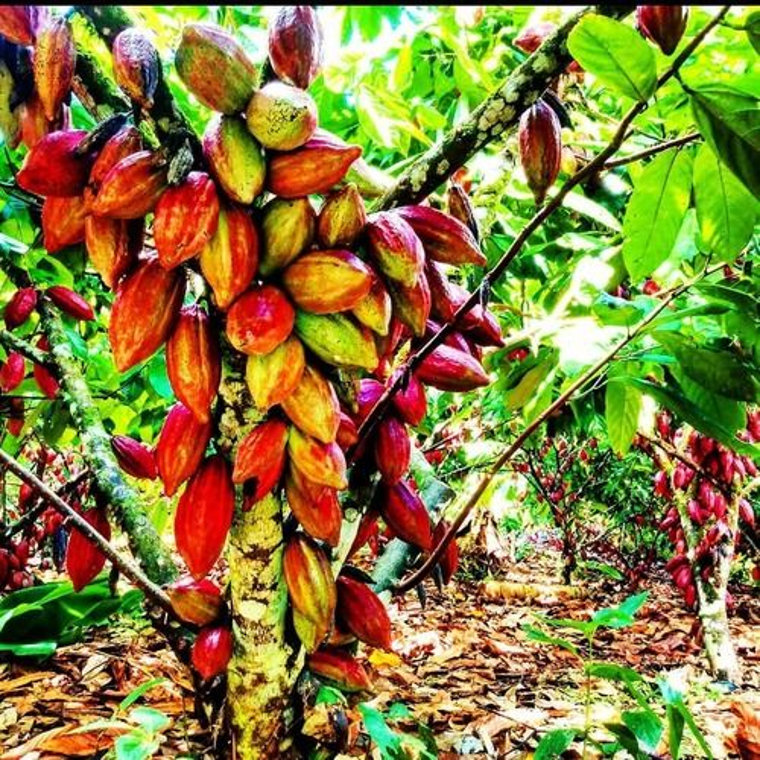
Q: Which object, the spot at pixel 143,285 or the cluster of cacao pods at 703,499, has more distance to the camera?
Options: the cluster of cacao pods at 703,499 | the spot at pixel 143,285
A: the cluster of cacao pods at 703,499
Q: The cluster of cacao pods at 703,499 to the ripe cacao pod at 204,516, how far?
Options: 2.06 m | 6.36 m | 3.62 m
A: 3.62 m
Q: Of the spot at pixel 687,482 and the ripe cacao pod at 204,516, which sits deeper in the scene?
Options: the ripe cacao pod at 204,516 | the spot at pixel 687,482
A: the spot at pixel 687,482
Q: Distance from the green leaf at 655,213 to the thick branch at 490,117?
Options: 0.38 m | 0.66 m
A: 0.38 m
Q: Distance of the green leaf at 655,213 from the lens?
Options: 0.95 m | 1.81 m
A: 1.81 m
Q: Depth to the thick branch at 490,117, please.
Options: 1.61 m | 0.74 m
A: 1.61 m
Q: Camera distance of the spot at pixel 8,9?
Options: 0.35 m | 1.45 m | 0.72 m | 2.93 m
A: 1.45 m
